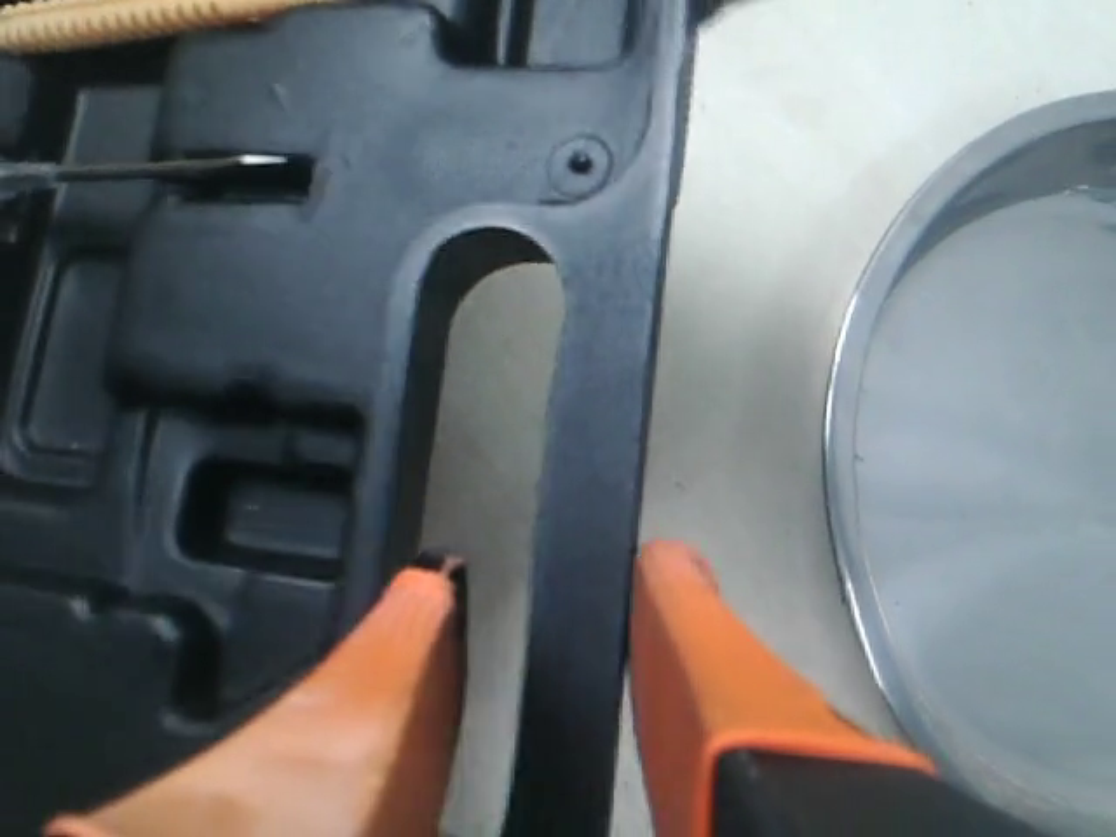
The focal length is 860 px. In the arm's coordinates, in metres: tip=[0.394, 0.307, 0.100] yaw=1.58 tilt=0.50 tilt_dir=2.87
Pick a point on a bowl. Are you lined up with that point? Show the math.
Bowl: at (977, 489)
Going straight down, the gripper lands at: (551, 609)
Offset right in the picture ~ 0.152 m
Offset up in the picture ~ 0.019 m
Picture right, in the arm's axes = (cos(yaw), sin(yaw)) = (cos(1.58), sin(1.58)) = (-0.009, 1.000)
Picture up, in the arm's axes = (-sin(yaw), cos(yaw)) = (-1.000, -0.009)
Move = offset right * picture right + offset up * picture up = 0.152 * (-0.009, 1.000) + 0.019 * (-1.000, -0.009) = (-0.020, 0.152) m
Target = tip + move = (0.394, 0.307) + (-0.020, 0.152) = (0.374, 0.459) m
Length of the move = sqrt((-0.020)**2 + 0.152**2) = 0.153 m
Lined up (within 0.02 m)? 0.153 >= 0.02, so no
